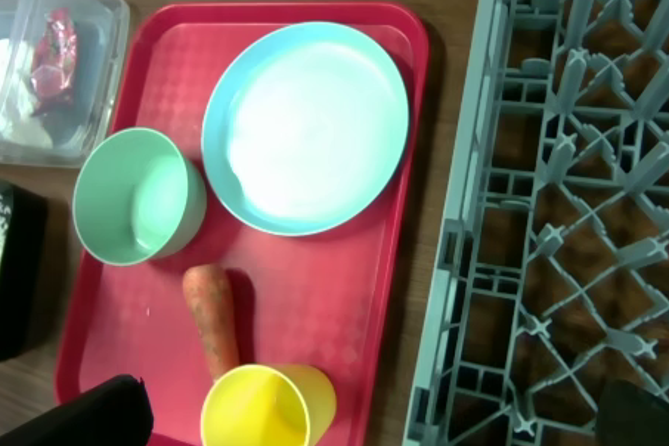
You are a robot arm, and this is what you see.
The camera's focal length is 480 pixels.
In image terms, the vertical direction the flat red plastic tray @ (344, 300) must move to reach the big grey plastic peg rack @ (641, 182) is up.
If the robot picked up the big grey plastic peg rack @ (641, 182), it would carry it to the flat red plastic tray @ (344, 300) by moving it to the left in the frame.
